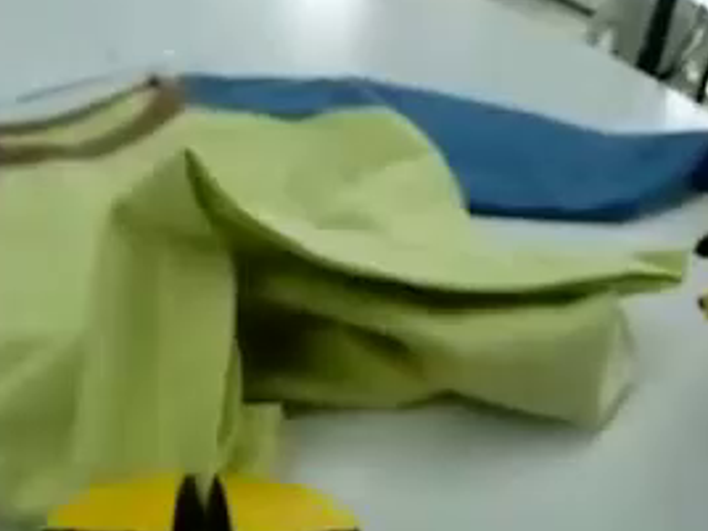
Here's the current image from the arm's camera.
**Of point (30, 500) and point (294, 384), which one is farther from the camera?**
point (294, 384)

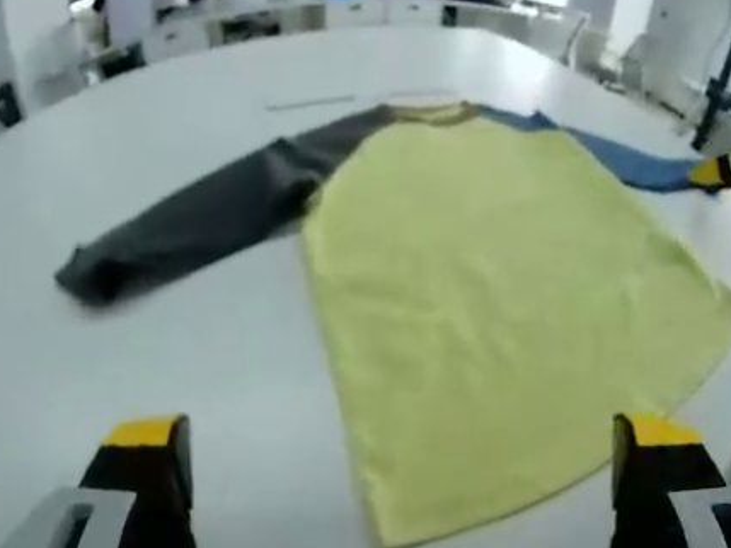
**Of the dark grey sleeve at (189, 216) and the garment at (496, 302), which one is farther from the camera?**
the dark grey sleeve

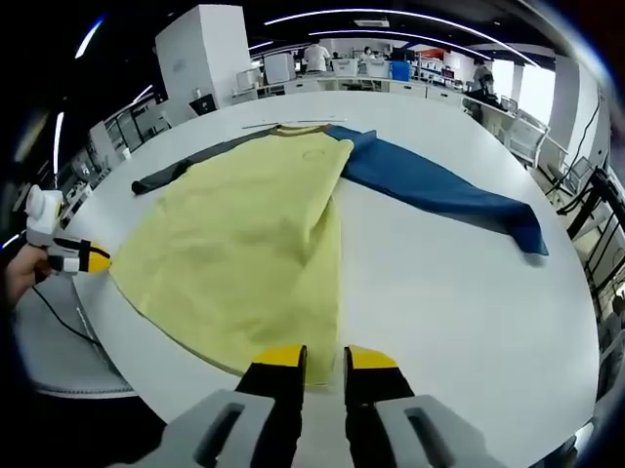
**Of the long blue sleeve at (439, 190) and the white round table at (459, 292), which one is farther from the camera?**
the long blue sleeve

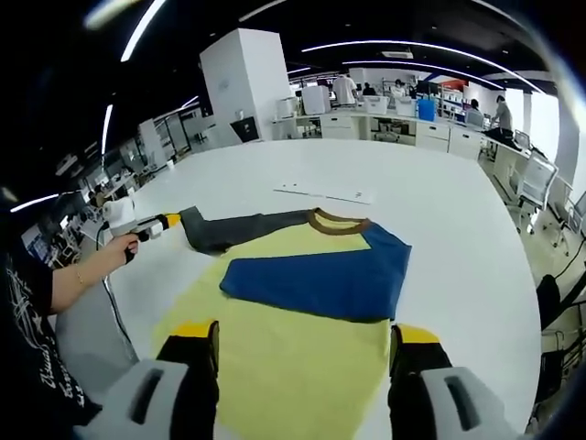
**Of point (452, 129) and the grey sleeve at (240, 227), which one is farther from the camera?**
point (452, 129)

